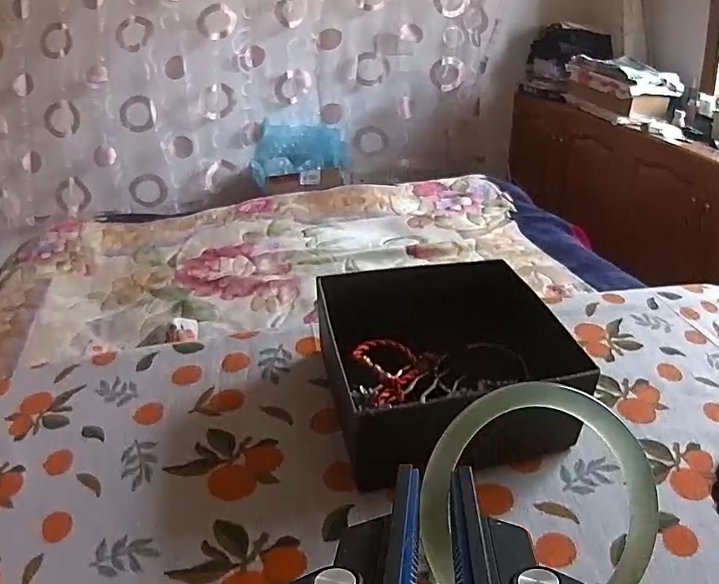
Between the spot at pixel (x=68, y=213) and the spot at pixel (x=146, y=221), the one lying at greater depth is the spot at pixel (x=68, y=213).
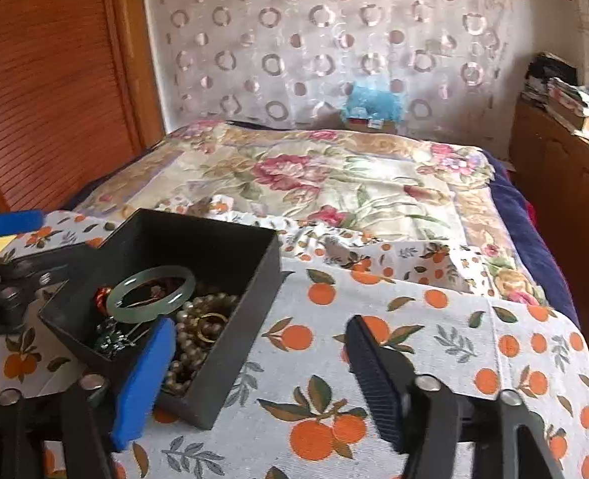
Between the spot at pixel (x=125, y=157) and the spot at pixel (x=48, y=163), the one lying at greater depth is the spot at pixel (x=125, y=157).
